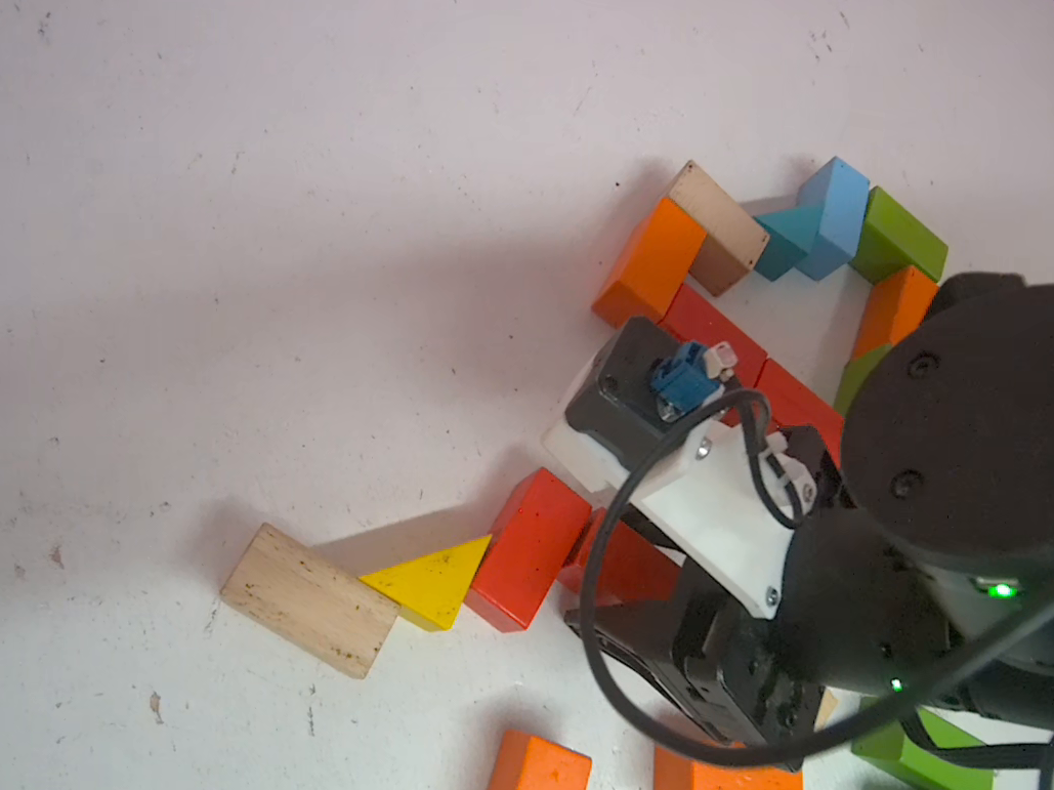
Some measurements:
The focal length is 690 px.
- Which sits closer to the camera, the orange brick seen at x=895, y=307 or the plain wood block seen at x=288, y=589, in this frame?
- The plain wood block
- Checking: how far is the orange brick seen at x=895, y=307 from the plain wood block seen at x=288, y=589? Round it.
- 37 cm
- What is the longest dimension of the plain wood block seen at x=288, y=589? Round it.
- 6 cm
